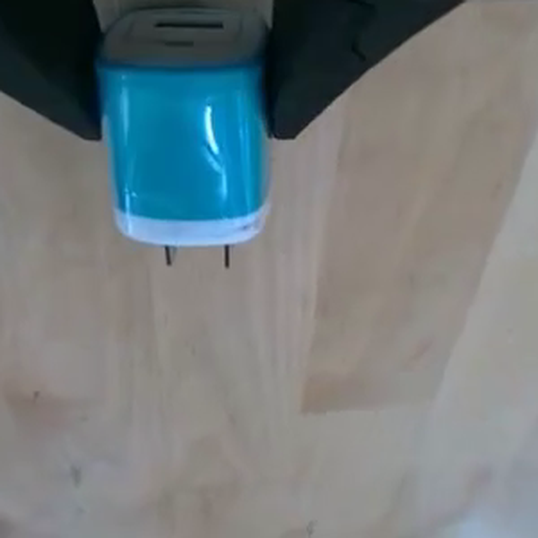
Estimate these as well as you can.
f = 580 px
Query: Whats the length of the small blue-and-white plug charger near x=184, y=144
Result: 4.2 cm
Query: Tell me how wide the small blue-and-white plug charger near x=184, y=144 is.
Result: 2.7 cm
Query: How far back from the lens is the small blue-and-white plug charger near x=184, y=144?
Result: 9.5 cm
